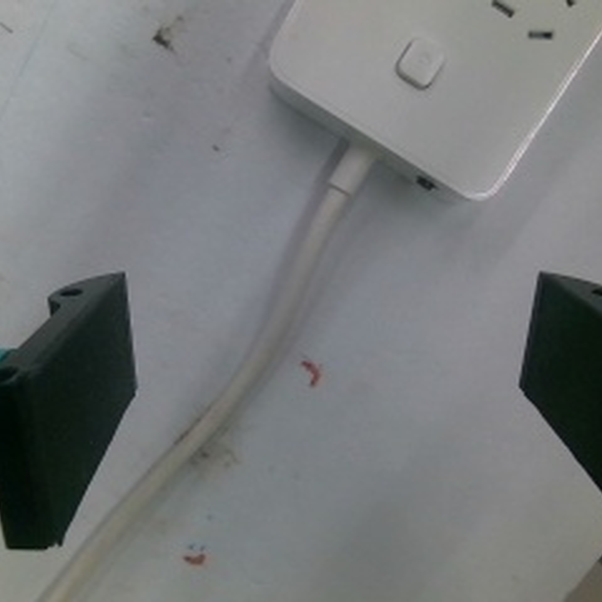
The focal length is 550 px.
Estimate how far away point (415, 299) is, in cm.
20.9
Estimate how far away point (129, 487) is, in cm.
22.6
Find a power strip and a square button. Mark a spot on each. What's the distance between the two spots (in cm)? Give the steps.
Power strip: at (452, 86), depth ≈ 16.8 cm
Square button: at (425, 61), depth ≈ 16.6 cm
Difference across the image ≈ 1.1 cm
Depth difference = 16.8 - 16.6 = 0.2 cm
Distance = sqrt(difference across the image^2 + depth difference^2) = sqrt(1.1^2 + 0.2^2) = 1.1 cm
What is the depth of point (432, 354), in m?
0.213
